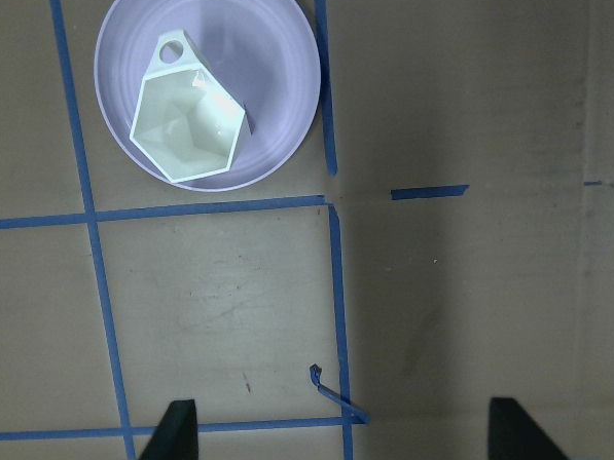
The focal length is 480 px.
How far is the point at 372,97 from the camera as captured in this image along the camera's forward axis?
0.44 m

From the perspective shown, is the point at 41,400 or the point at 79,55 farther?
the point at 41,400

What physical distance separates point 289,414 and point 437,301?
7.85 inches

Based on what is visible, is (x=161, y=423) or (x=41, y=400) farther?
(x=41, y=400)

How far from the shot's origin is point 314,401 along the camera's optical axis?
20.01 inches

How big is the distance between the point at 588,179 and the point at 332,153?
246 millimetres

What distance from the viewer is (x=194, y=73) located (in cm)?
34.8

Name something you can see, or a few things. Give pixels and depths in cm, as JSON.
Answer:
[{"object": "plate", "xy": [276, 46], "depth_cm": 43.2}]

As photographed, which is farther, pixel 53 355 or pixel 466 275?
pixel 53 355

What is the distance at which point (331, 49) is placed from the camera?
1.426 ft

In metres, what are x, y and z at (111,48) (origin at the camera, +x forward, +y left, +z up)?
(0.429, 0.176, 0.163)

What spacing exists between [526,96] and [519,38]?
0.05 metres

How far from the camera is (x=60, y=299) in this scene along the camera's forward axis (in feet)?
1.62

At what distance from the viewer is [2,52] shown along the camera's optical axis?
1.460ft

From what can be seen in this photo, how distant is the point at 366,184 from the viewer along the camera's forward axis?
1.505 feet

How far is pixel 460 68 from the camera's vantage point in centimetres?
43.5

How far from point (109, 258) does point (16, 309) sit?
0.384 ft

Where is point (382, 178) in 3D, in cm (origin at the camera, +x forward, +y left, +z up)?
(45.7, -7.2, 5.0)
